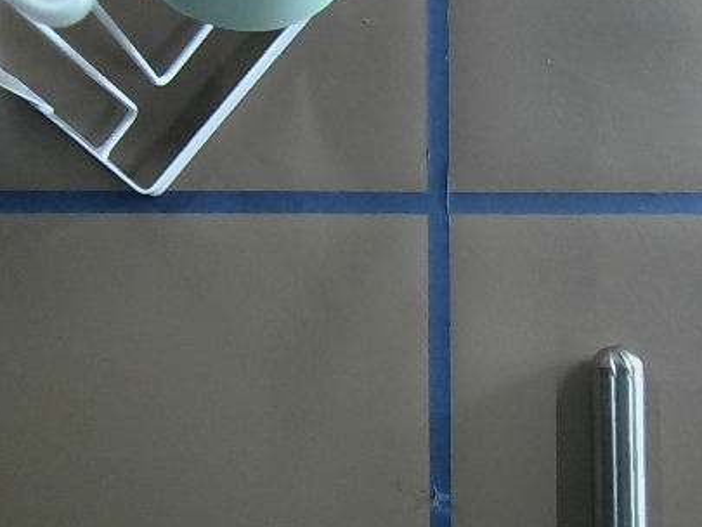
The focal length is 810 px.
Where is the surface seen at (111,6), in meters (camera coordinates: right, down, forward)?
(-0.100, -0.108, 0.358)

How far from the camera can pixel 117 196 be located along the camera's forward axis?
1.179 ft

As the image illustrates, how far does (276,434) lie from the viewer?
35.8 cm

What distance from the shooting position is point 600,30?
0.359m

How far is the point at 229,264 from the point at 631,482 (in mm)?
202

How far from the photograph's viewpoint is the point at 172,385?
0.359 metres

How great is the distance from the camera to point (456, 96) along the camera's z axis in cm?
35.9

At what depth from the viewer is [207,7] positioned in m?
0.262

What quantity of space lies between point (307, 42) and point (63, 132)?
110mm

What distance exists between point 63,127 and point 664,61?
0.263 meters

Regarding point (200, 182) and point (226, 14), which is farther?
point (200, 182)

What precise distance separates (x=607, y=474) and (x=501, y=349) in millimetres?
73

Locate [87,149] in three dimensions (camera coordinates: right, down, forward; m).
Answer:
(-0.108, -0.046, 0.349)

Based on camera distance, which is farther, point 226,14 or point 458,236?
point 458,236

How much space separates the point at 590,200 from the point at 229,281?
165 millimetres

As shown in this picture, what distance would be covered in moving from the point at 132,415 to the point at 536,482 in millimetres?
182

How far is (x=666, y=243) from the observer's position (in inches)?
14.07

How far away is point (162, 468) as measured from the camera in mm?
358

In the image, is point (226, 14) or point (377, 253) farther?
point (377, 253)

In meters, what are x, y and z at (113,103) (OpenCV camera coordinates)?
(-0.100, -0.067, 0.358)

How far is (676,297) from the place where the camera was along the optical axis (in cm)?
35.7
